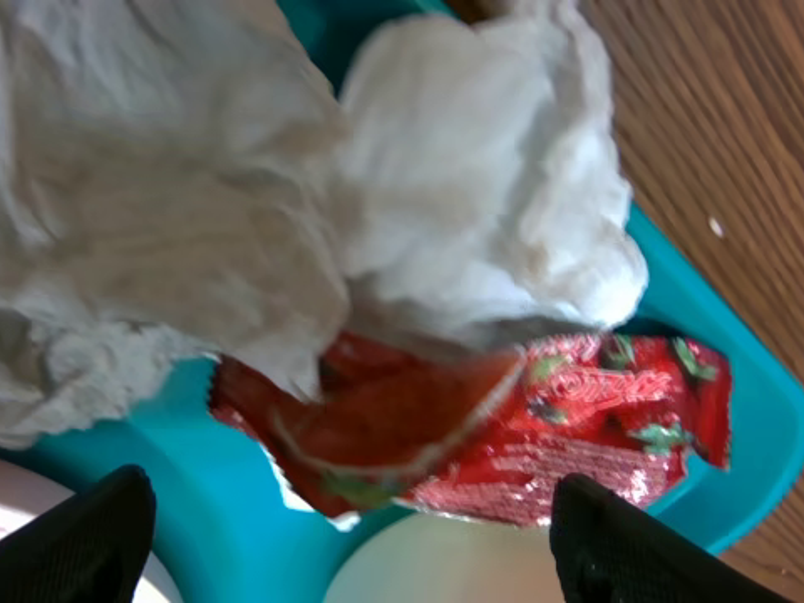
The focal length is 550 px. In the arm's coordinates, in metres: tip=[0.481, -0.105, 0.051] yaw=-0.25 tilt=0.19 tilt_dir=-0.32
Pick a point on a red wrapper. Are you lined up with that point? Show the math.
Red wrapper: at (441, 438)
Spot straight below the gripper: (338, 449)
Offset right in the image: about 0.022 m
Offset up in the image: about -0.002 m
Image right, in the arm's axes = (cos(yaw), sin(yaw)) = (cos(-0.25), sin(-0.25)) = (0.969, -0.247)
Image up, in the arm's axes = (-sin(yaw), cos(yaw)) = (0.247, 0.969)
Move = offset right * image right + offset up * image up = 0.022 * (0.969, -0.247) + (-0.002) * (0.247, 0.969) = (0.021, -0.007) m
Target = tip + move = (0.481, -0.105) + (0.021, -0.007) = (0.502, -0.112) m
Length of the move = sqrt(0.021^2 + (-0.007)^2) = 0.022 m
Lined up (within 0.02 m)? 0.022 >= 0.02, so no
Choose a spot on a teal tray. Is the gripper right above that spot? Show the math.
Teal tray: at (247, 551)
Spot straight below the gripper: (338, 449)
Offset right in the image: about -0.023 m
Offset up in the image: about -0.074 m
Image right, in the arm's axes = (cos(yaw), sin(yaw)) = (cos(-0.25), sin(-0.25)) = (0.969, -0.247)
Image up, in the arm's axes = (-sin(yaw), cos(yaw)) = (0.247, 0.969)
Move = offset right * image right + offset up * image up = -0.023 * (0.969, -0.247) + (-0.074) * (0.247, 0.969) = (-0.041, -0.066) m
Target = tip + move = (0.481, -0.105) + (-0.041, -0.066) = (0.440, -0.171) m
Length of the move = sqrt((-0.041)^2 + (-0.066)^2) = 0.078 m
Lined up (within 0.02 m)? 0.078 >= 0.02, so no
